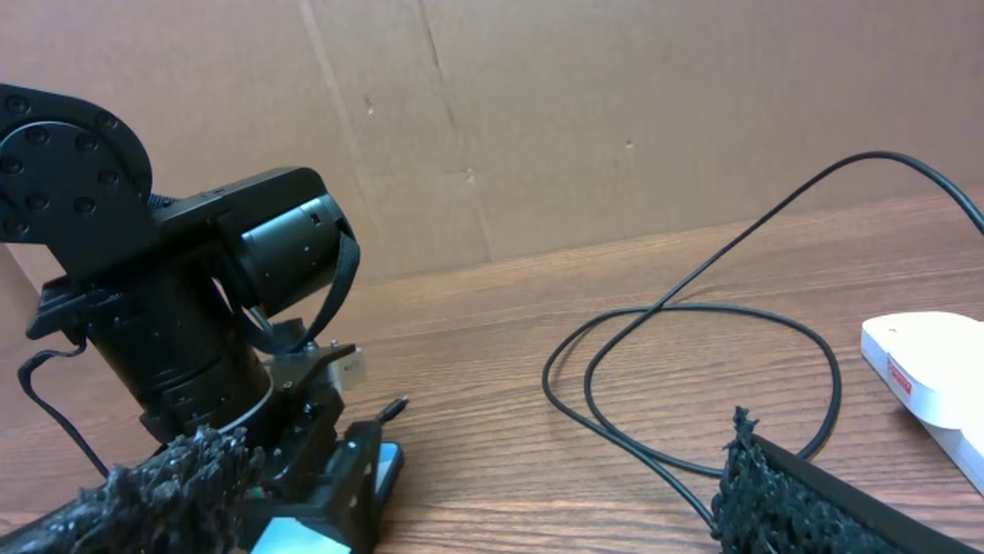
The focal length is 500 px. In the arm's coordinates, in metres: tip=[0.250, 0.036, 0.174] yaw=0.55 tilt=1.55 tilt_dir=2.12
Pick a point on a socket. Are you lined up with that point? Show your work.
Socket: at (930, 362)
Where the gripper would land if lowered straight down: below the image
Offset right in the image ~ 0.203 m
Offset up in the image ~ 0.143 m
Image right, in the arm's axes = (cos(yaw), sin(yaw)) = (cos(0.55), sin(0.55)) = (0.853, 0.523)
Image up, in the arm's axes = (-sin(yaw), cos(yaw)) = (-0.523, 0.853)
Move = offset right * image right + offset up * image up = 0.203 * (0.853, 0.523) + 0.143 * (-0.523, 0.853) = (0.098, 0.228) m
New position = tip + move = (0.250, 0.036) + (0.098, 0.228) = (0.348, 0.264) m
Length of the move = sqrt(0.098**2 + 0.228**2) = 0.248 m
Lined up (within 0.02 m)? 0.248 >= 0.02, so no
